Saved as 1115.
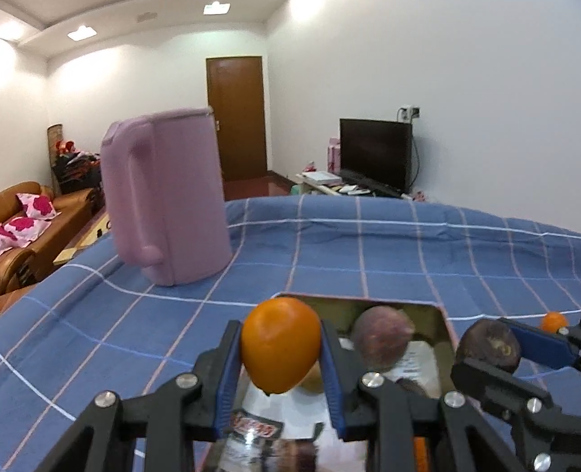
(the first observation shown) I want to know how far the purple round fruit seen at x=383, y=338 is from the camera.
0.19 meters
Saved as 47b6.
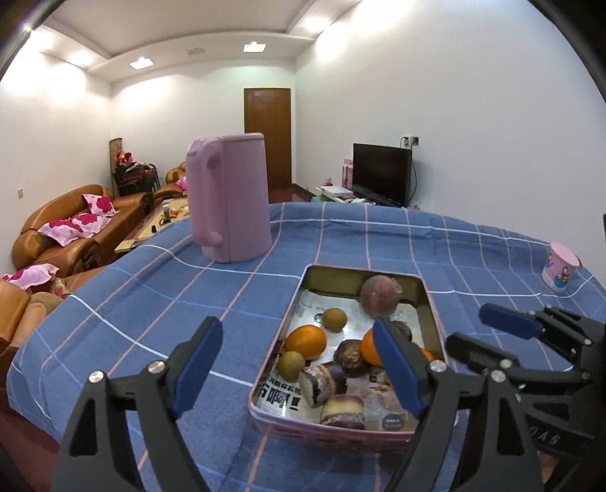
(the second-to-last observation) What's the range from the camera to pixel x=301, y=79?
2.89 meters
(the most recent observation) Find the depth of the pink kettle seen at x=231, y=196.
0.35 meters
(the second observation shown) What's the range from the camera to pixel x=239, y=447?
0.13 meters
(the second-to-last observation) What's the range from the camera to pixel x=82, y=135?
3.08 meters
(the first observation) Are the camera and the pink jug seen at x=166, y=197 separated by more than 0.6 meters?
No
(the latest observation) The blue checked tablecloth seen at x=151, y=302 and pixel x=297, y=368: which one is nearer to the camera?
Pixel x=297, y=368
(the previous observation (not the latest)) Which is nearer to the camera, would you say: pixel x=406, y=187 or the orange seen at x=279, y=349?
The orange seen at x=279, y=349
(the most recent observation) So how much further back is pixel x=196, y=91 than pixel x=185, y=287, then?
2.75 meters
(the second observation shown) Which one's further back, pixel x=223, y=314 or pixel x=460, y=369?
Pixel x=223, y=314
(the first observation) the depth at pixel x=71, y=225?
2.00 meters
